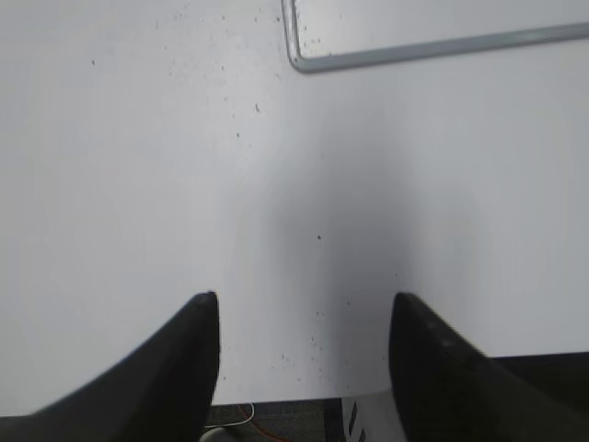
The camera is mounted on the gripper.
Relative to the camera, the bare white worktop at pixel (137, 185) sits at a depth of 29.4 cm.
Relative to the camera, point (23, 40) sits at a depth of 27.8 cm.
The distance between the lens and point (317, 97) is 28.9 cm.
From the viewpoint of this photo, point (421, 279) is 30.9 cm away.
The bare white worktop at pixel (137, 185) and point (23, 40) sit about 10.9 cm from each other.
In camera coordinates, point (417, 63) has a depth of 28.8 cm.
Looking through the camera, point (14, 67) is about 28.0 cm away.
